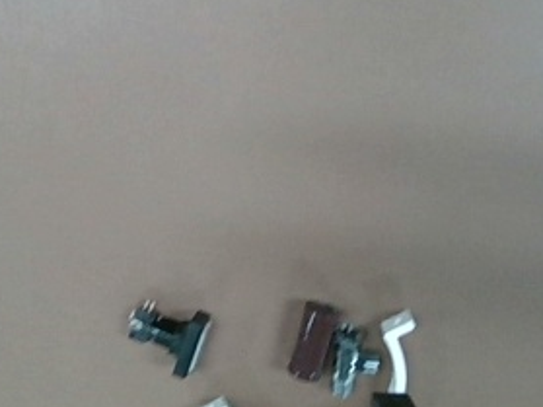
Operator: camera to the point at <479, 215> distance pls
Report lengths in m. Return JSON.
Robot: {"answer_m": 0.642}
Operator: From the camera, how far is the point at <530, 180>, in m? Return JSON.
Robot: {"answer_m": 0.636}
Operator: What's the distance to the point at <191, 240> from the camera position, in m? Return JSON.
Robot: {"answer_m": 0.637}
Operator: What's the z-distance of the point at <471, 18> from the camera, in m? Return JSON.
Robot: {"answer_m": 0.604}
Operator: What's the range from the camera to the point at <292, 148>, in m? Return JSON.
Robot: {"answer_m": 0.623}
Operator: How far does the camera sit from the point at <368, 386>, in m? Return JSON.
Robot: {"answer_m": 0.673}
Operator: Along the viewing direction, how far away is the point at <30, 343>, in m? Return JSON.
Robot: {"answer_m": 0.654}
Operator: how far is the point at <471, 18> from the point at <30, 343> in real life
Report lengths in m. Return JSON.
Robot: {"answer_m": 0.460}
